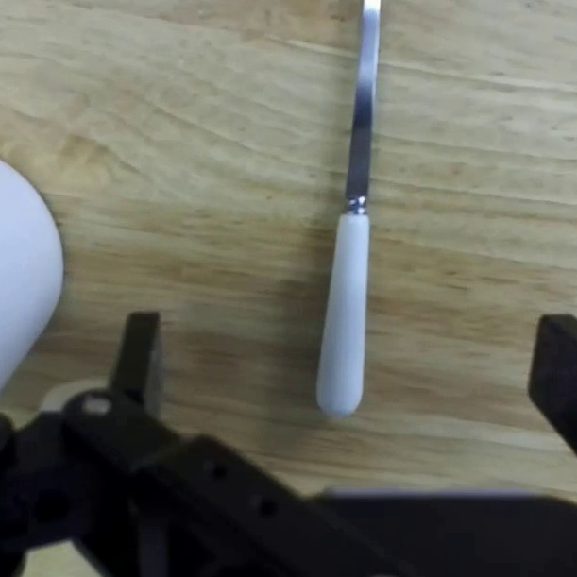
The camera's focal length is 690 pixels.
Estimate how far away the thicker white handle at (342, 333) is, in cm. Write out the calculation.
True size ≈ 5.9 cm
Endpoints: (338, 416), (349, 214)
Size in pixels = sqrt((349 - 338)^2 + (416 - 214)^2) = 202 px
Depth = focal length * true size / size in pixels = 690 * 5.9 / 202 = 20.2 cm
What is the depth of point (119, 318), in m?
0.21
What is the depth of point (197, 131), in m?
0.20
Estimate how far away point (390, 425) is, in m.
0.21
